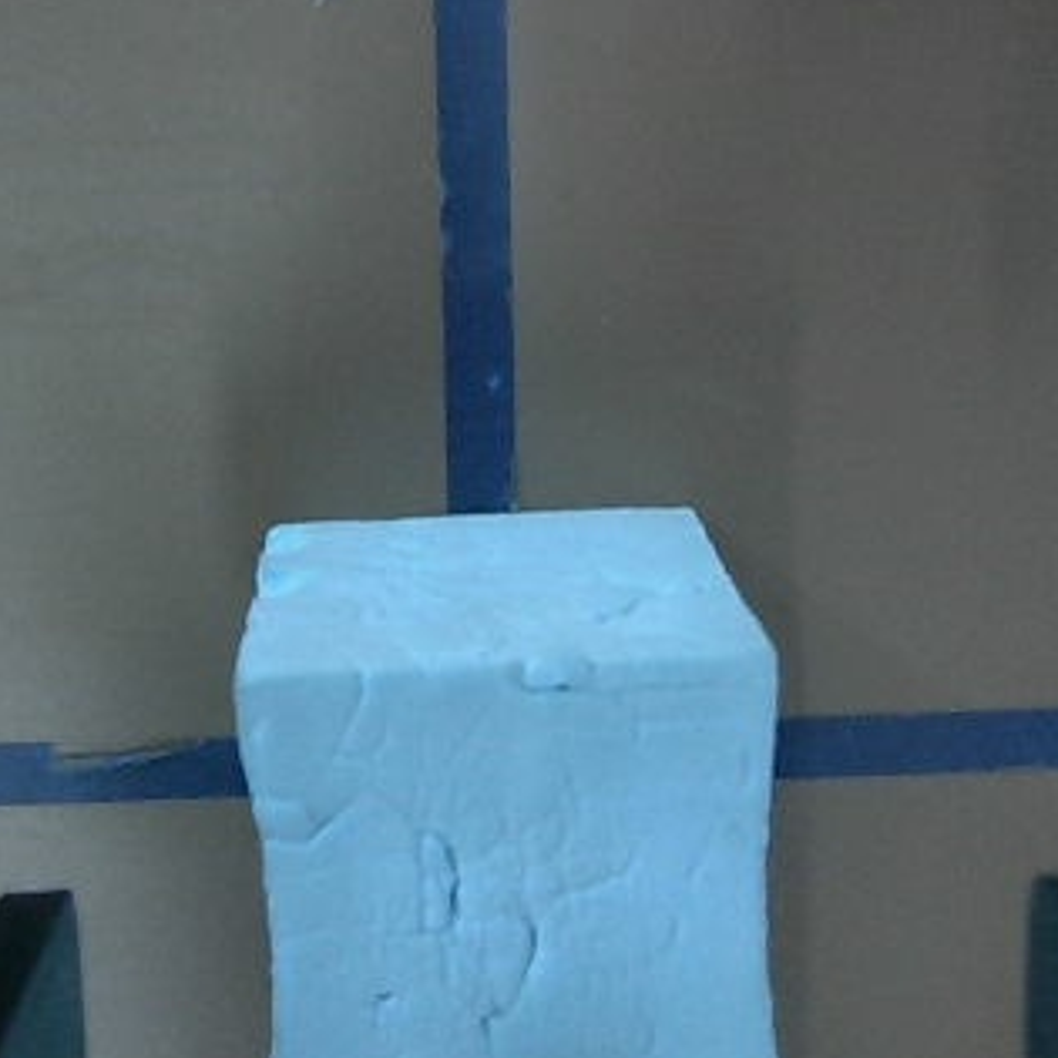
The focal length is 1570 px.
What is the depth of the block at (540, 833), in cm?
19.0
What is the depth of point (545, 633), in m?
0.194
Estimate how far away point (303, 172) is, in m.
0.224
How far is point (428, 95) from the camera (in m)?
0.222
